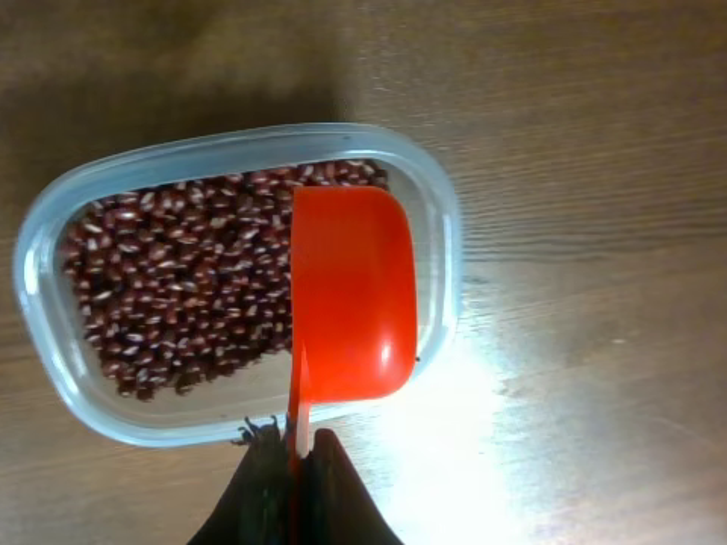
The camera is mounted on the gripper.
What left/right and up/down correction puts the orange scoop dead ahead of the jaws? Measure in inches. Round it. Format: JSON Positive means right and up.
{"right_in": 0, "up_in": 1}

Tool tip moves 0.7 inches along its heading. Still short of the orange scoop afterwards? Format: JSON
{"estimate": true}

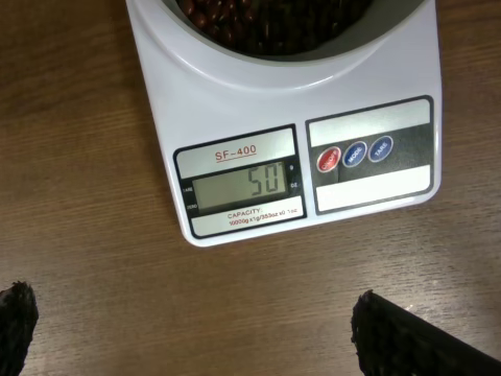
What left/right and up/down correction puts the red button dead ahead of the jaws? Measure in inches. Round it. Format: JSON Use signs: + is right and up.
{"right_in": 3, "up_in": 0}

Tool tip moves 3 inches along its heading. Still short of the red button afterwards? Format: JSON
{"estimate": true}

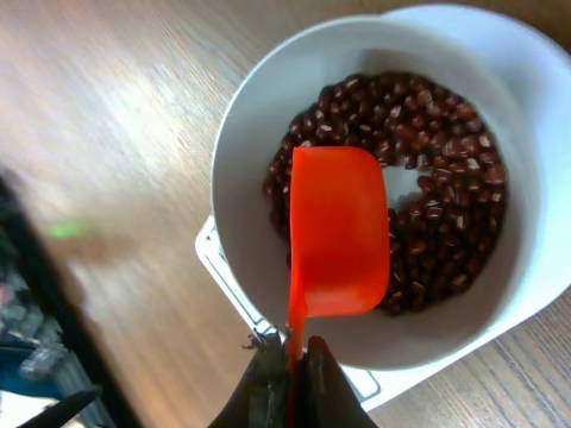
What left/right and up/down correction puts the bowl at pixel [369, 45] dead ahead of the jaws? Measure in inches. Round it. Format: JSON Count right and up as positive.
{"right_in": 1, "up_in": 3}

Tool tip moves 8 inches along its heading. Still short of the white scale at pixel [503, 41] afterwards? Format: JSON
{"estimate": false}

